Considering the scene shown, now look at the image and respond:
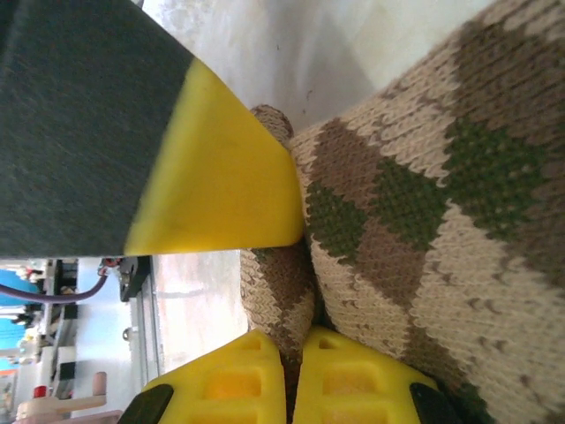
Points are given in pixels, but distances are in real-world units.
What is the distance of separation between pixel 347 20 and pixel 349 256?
0.08 metres

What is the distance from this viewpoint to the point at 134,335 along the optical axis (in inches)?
11.82

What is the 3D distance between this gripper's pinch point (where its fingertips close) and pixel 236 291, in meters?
0.07

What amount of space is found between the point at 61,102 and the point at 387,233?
60 mm

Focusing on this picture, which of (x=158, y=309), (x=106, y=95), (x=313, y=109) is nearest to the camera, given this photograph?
(x=106, y=95)

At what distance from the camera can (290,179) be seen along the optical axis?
7.6 cm

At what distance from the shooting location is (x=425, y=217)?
6.0 cm

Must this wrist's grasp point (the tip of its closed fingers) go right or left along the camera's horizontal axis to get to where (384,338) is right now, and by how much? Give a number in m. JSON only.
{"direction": "right", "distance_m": 0.021}

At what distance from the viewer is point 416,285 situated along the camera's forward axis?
63mm

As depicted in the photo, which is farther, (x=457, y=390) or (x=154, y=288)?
(x=154, y=288)

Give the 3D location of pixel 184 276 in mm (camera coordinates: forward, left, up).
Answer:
(210, 59, -37)

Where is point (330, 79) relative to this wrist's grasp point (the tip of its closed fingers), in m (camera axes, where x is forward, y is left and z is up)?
(0.021, -0.015, 0.080)

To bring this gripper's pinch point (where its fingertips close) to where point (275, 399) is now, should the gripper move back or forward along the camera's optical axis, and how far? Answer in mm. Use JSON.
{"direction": "back", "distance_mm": 35}

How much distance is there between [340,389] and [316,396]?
1.3cm

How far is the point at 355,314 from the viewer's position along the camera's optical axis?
76mm

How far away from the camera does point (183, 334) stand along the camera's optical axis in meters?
0.20

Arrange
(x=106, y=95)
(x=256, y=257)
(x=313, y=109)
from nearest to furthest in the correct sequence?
1. (x=106, y=95)
2. (x=256, y=257)
3. (x=313, y=109)

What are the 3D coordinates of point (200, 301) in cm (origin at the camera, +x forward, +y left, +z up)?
(18.7, 4.4, -4.6)

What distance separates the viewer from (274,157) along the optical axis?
0.07 metres

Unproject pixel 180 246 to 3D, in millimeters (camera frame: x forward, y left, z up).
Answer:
(61, 18, -5)

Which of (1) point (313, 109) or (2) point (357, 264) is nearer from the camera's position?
(2) point (357, 264)

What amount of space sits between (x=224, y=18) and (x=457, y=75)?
18.1cm

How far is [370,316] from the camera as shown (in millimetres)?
73

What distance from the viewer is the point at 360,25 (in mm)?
105

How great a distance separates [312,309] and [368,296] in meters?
0.02

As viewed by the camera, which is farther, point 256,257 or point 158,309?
point 158,309

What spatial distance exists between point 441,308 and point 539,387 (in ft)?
0.06
